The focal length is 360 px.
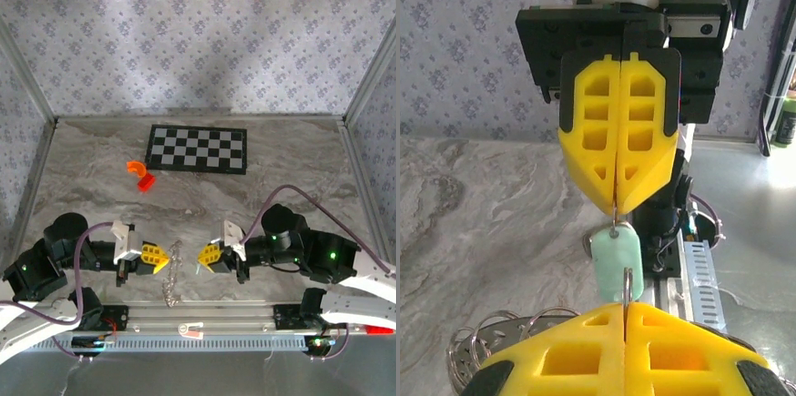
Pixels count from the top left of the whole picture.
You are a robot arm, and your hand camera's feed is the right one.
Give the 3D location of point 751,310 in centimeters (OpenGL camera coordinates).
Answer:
(20.0, -14.7, -45.6)

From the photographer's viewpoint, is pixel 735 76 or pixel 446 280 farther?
pixel 735 76

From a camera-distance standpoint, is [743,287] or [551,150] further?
[551,150]

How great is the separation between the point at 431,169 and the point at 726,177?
0.565 m

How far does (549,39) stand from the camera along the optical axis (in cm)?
17.1

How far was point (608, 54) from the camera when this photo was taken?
15.4cm

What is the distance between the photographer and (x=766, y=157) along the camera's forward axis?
73.8 centimetres

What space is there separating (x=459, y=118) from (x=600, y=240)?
0.791m

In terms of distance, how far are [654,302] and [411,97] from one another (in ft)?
2.330

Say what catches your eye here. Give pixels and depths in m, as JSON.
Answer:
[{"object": "small pale teal-green flat key", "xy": [616, 259], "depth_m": 0.152}]

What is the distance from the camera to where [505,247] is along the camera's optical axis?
54.1cm

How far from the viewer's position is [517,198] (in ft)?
2.071

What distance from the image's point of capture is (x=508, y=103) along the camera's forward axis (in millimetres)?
809

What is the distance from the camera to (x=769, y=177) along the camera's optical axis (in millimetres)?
680

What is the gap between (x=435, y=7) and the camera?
69.6 cm

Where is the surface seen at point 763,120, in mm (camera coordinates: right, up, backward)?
(352, 165, -735)

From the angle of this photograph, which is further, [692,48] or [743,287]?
[743,287]

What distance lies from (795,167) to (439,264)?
67.6cm
